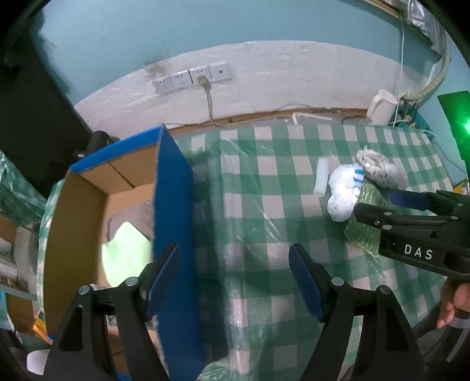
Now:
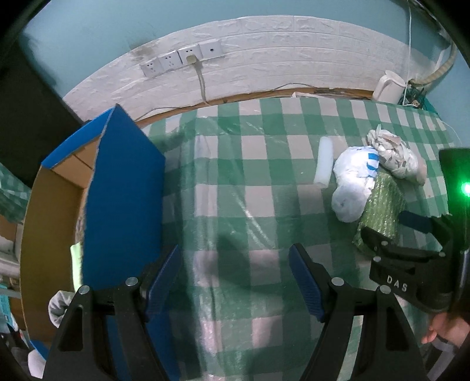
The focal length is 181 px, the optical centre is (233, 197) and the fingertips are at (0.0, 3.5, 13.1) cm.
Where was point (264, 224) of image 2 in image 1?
[277, 224]
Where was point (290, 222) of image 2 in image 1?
[297, 222]
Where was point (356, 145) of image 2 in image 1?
[347, 163]
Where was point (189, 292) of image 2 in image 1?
[220, 277]
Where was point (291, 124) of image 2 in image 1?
[295, 147]
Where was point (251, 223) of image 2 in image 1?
[268, 223]
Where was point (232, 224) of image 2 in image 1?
[253, 223]
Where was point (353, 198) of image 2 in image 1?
[343, 203]
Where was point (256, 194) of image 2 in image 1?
[270, 201]
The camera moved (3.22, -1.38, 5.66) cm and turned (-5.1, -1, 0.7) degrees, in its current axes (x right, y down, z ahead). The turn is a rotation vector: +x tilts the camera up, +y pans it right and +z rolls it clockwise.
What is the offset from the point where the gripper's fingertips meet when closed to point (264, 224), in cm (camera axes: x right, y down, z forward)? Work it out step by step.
Same point in image 1: (277, 224)
Lens distortion: small
With the camera's turn undone = (277, 224) rotated by (5.1, 1, -0.7) degrees = (280, 207)
Disparity in y = 207 - 224 = -17 px
Pixels from centre = 207 - 197 = 10 px
Depth = (focal length * move down - pixels from centre * move ahead) / disparity = (181 * (-1.38) - 10 * 5.66) / (-17) = (-249.78 - 56.6) / (-17) = -306.38 / (-17) = 18.0 cm
Right of the camera = (x - centre x) * depth / focal length = (264 - 233) * 18.0 / 181 = 3.1 cm
Down from the camera = (y - centre y) * depth / focal length = (224 - 197) * 18.0 / 181 = 2.7 cm
Offset = (right, down, depth) - fingertips = (3.1, 2.7, 18.0) - (0.0, 3.5, 13.1) = (3.1, -0.8, 4.9) cm
Would the fingertips close on that exact spot? no
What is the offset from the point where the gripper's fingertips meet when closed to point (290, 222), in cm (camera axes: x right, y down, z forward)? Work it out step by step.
Same point in image 1: (297, 222)
Lens distortion: small
With the camera's turn undone = (297, 222) rotated by (5.1, 1, -0.7) degrees = (300, 205)
Disparity in y = 205 - 222 = -17 px
Pixels from centre = 205 - 197 = 8 px
Depth = (focal length * move down - pixels from centre * move ahead) / disparity = (181 * (-1.38) - 8 * 5.66) / (-17) = (-249.78 - 45.28) / (-17) = -295.06 / (-17) = 17.4 cm
Right of the camera ≈ 5.7 cm
Down from the camera ≈ 2.5 cm
Offset = (right, down, depth) - fingertips = (5.7, 2.5, 17.4) - (0.0, 3.5, 13.1) = (5.7, -1.0, 4.3) cm
Would the fingertips close on that exact spot? no
